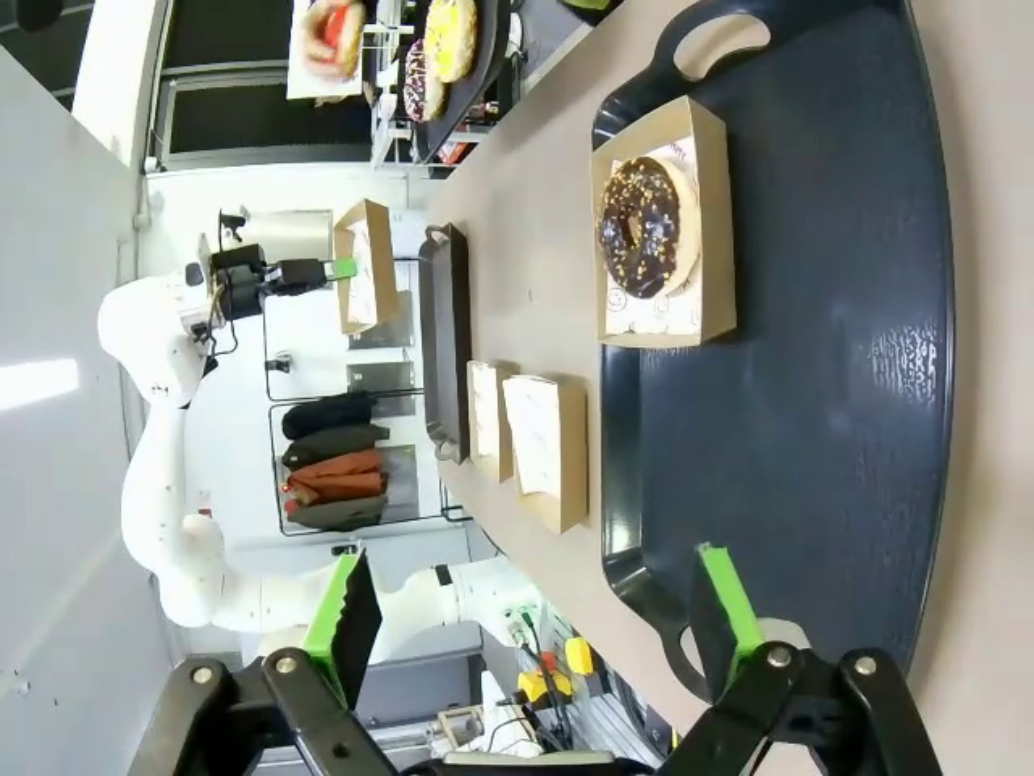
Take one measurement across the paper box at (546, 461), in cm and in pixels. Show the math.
Real size ≈ 15.2 cm
Opposite edges: (543, 378), (549, 526)
Size in pixels = √((549 - 543)² + (526 - 378)²) = 148 px
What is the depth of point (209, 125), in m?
4.032
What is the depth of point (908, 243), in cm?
21.0
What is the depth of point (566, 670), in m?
0.986
